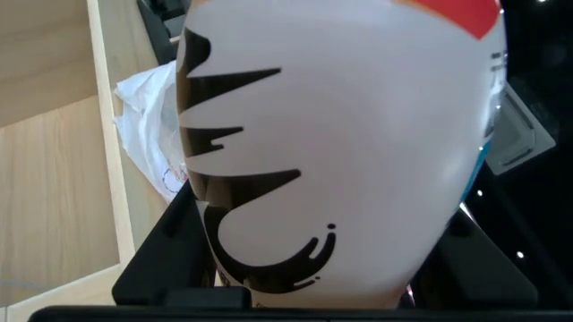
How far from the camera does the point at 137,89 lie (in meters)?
0.436

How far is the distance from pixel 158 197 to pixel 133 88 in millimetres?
164

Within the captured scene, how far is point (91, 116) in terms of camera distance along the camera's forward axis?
107.1 centimetres

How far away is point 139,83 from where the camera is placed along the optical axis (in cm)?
44.1

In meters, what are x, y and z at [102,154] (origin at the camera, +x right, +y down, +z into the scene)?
(-0.626, -0.026, 1.007)

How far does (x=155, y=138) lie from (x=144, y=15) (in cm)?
54.4

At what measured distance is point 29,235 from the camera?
3.008ft

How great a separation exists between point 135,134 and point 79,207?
70.6 centimetres

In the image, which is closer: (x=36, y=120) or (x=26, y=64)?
(x=26, y=64)

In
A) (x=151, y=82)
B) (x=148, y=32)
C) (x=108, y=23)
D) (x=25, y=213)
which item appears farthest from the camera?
(x=25, y=213)

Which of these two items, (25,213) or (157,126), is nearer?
(157,126)

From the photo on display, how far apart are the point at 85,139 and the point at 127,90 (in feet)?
2.581

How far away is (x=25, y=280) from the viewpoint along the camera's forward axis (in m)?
0.857

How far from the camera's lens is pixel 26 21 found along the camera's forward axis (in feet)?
2.513

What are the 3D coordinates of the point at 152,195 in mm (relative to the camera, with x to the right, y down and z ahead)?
(-194, 49, 430)

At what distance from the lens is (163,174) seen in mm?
444

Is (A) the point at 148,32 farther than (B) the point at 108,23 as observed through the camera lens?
Yes

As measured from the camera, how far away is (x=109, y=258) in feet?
2.771

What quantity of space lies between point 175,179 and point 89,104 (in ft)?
2.689

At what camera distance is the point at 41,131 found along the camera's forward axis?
105.9cm

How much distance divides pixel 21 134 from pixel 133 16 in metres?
0.695

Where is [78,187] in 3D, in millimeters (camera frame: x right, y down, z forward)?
(-679, 83, 965)

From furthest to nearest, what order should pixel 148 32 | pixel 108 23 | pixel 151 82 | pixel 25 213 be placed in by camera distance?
pixel 25 213
pixel 148 32
pixel 108 23
pixel 151 82
